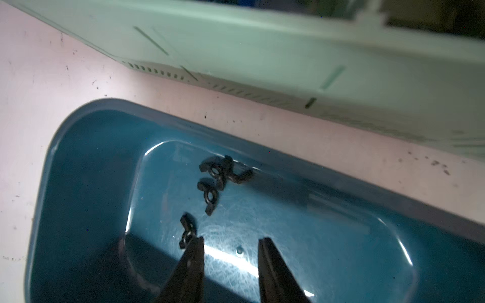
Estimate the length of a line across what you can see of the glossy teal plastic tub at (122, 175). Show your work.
Physical size ≈ 19.4 cm
Edges: (37, 201), (415, 201)
Apparent size = 415 - 37 = 378 px
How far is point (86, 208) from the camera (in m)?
0.130
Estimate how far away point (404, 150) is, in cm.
11.3
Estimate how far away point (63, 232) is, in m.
0.120
